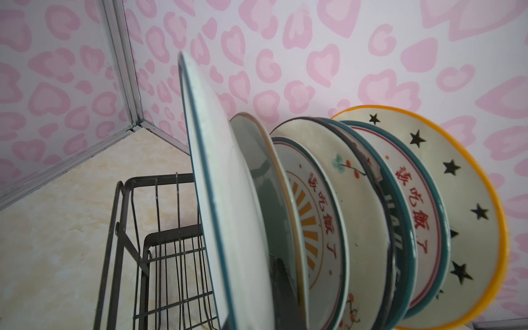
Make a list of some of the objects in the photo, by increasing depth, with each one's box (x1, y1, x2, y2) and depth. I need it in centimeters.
1. white plate: [334, 106, 509, 330]; 13.1 cm
2. white plate: [342, 121, 450, 317]; 14.3 cm

